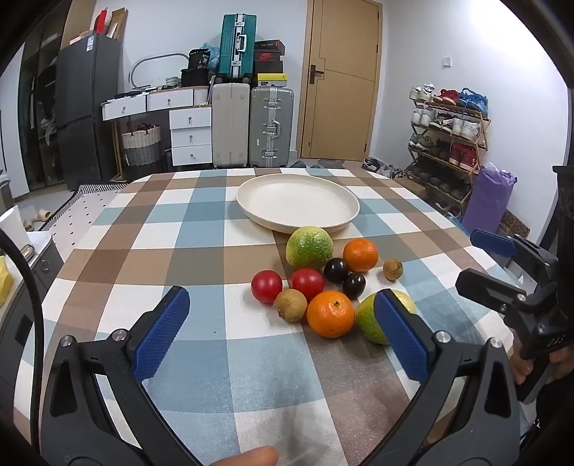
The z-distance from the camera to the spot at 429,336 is 6.1 centimetres.
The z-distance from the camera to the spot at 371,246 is 25.6 centimetres.
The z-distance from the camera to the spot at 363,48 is 186.2 centimetres.
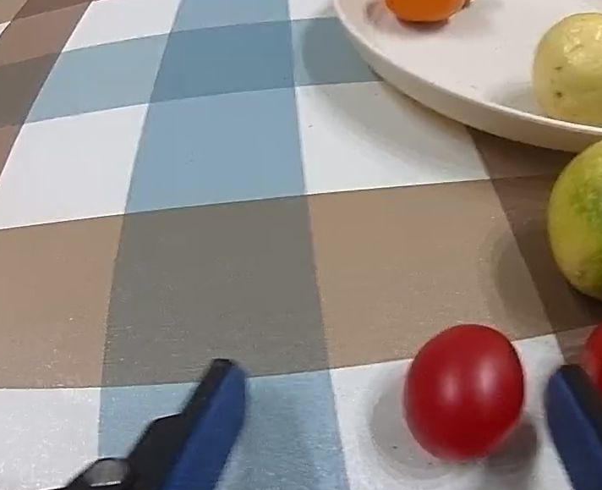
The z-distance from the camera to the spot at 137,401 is 14.9 centimetres.
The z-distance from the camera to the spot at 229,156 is 21.3 centimetres.
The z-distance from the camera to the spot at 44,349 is 16.1 centimetres.
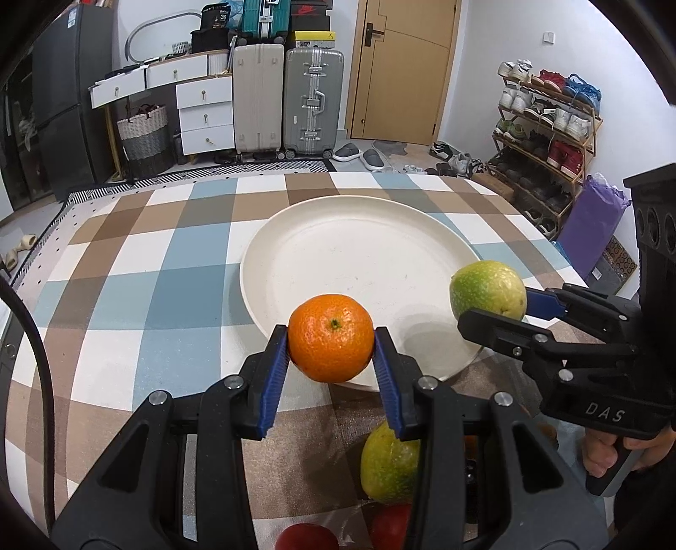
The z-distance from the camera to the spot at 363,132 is 216.7 centimetres.
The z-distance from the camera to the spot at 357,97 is 191.5 centimetres.
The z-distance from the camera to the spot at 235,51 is 107.6 centimetres.
